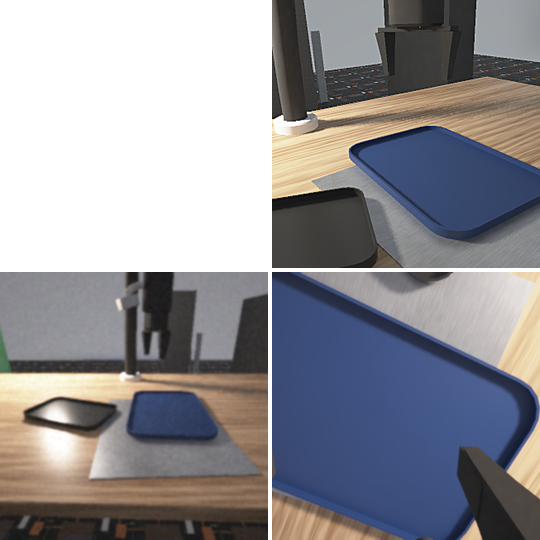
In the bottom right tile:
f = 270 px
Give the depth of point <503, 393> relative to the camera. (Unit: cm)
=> 26.1 cm
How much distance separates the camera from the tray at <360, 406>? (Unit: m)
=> 0.260 m
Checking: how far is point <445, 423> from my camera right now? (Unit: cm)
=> 26.7 cm
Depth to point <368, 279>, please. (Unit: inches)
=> 9.1 in
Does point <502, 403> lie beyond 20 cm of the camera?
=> yes
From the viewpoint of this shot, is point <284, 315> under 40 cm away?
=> yes
